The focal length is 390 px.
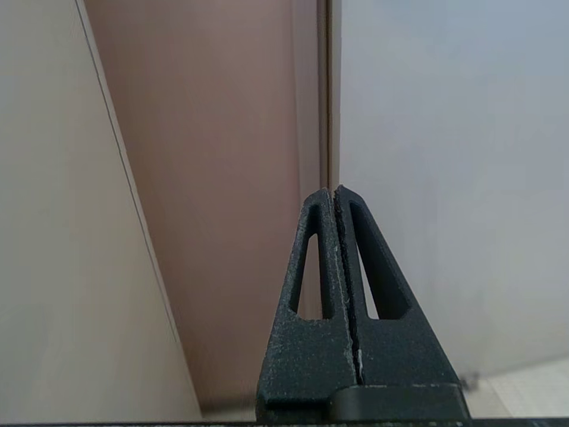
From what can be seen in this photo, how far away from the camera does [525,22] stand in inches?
19.84

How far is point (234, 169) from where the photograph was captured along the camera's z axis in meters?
0.627

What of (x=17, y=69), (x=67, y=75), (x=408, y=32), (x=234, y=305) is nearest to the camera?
(x=17, y=69)

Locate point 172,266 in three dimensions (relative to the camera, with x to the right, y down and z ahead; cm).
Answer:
(-20.5, 9.5, 70.7)

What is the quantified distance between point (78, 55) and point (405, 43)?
0.384m

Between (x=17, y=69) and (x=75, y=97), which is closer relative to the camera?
(x=17, y=69)

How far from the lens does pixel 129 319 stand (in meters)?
0.455

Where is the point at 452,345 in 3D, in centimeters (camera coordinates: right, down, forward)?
(36.8, 29.2, 84.1)

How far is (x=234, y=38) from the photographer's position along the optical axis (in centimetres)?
53.1

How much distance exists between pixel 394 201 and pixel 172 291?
0.437 metres

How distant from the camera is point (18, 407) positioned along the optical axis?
247mm

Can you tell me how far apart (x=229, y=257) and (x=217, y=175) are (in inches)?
6.44

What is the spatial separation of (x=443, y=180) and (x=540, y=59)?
0.691 ft

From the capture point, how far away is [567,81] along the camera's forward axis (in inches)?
21.80

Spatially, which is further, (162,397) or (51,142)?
(162,397)

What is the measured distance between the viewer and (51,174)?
0.315 meters

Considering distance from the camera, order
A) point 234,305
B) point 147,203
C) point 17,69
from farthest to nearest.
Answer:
1. point 234,305
2. point 147,203
3. point 17,69

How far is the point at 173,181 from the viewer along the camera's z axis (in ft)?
2.055

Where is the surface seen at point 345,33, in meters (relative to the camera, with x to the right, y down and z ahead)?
(0.075, -0.227, 0.487)

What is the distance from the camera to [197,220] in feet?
2.188

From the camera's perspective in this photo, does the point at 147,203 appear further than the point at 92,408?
Yes

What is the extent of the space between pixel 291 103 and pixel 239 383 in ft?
2.125

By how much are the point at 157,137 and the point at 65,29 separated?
22.2cm
